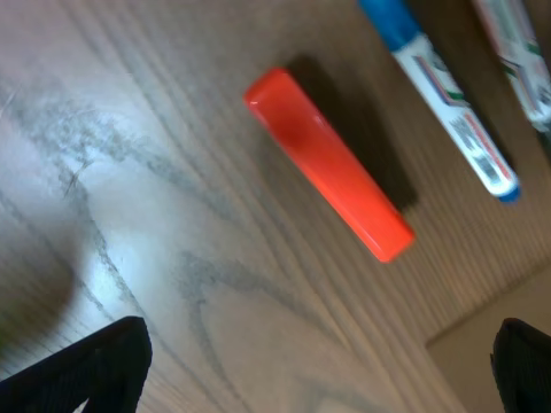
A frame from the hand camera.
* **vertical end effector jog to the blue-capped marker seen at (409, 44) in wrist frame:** up: 0.065 m
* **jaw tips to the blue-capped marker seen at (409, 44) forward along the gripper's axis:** 0.107 m
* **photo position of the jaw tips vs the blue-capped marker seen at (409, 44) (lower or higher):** lower
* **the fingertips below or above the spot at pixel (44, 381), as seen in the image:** above
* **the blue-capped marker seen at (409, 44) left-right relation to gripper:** right
